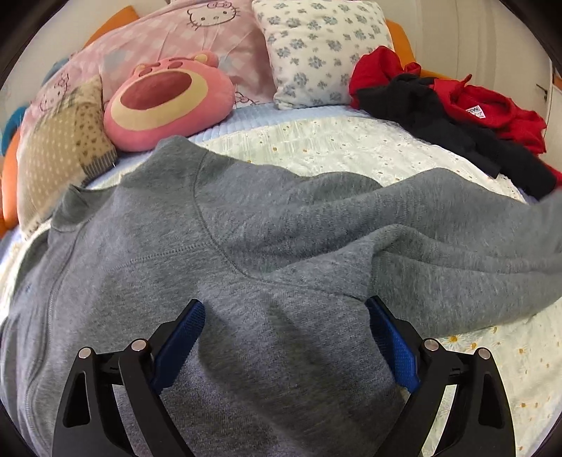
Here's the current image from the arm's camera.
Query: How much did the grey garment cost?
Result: I can't tell from the photo.
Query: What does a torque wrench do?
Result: It tightens a fastener to a chosen torque.
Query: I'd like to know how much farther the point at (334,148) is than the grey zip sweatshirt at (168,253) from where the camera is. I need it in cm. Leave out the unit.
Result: 14.5
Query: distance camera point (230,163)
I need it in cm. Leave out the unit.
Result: 19.9
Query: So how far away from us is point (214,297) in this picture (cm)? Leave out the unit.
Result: 10.1
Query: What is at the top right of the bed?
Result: It's a crumpled red and black garment.
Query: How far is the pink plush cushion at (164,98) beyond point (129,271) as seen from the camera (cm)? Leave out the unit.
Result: 21.5
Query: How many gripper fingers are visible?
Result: Two.
